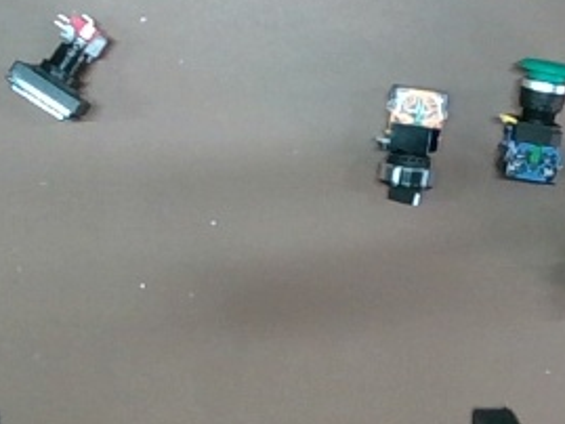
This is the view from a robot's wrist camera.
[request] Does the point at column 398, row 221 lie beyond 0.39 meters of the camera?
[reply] yes
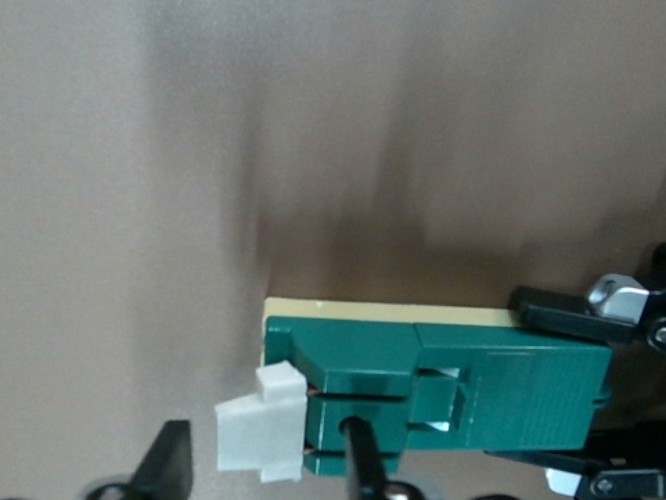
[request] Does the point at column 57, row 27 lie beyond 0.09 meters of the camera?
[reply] yes
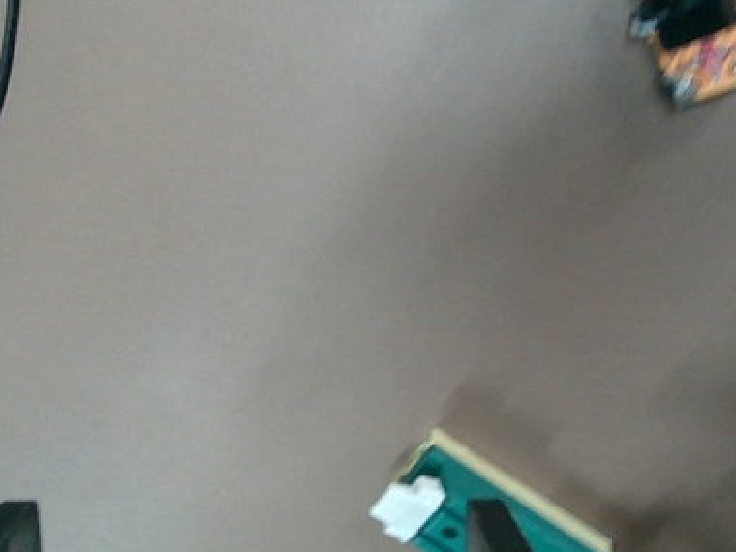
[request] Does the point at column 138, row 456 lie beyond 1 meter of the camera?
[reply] no
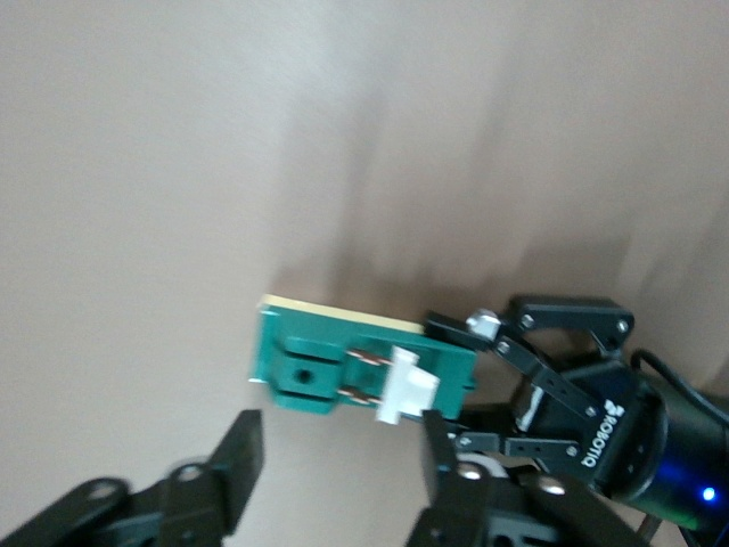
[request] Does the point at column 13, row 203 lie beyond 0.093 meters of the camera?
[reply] yes
